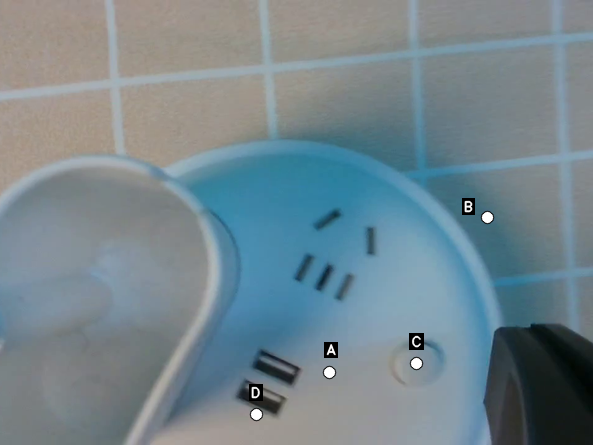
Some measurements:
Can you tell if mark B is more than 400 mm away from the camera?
No.
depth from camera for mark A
About 150 mm.
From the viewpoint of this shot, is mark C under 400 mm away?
Yes.
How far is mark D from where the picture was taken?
Approximately 150 mm.
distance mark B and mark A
Roughly 75 mm.
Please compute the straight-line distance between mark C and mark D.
I'd say 45 mm.
